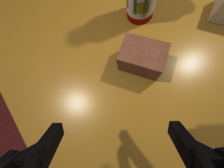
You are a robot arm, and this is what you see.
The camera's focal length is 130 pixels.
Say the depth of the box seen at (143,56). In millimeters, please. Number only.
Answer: 184
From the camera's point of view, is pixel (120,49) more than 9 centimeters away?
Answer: yes
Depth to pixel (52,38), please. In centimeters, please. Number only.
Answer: 26.4
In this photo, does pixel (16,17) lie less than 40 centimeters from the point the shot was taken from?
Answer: yes
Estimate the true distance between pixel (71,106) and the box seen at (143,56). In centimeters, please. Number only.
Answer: 14.3
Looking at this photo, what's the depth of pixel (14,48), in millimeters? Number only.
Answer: 269
